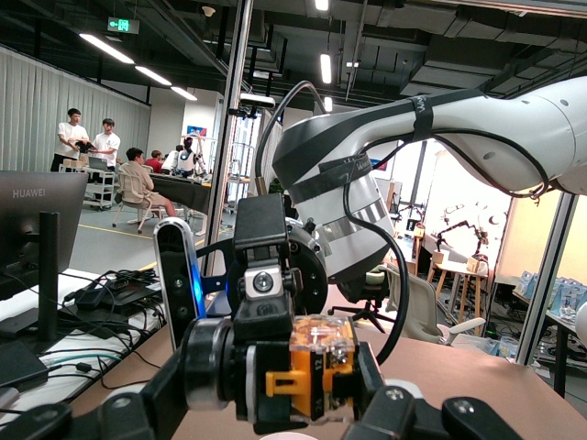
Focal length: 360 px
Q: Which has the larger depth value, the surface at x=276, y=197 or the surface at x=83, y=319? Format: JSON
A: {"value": "surface at x=83, y=319"}
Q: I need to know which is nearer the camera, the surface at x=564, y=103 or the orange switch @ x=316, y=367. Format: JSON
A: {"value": "orange switch @ x=316, y=367"}
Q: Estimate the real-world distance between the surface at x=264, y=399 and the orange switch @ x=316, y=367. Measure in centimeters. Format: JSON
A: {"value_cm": 2.1}
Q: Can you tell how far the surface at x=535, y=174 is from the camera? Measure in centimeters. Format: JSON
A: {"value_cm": 38.5}
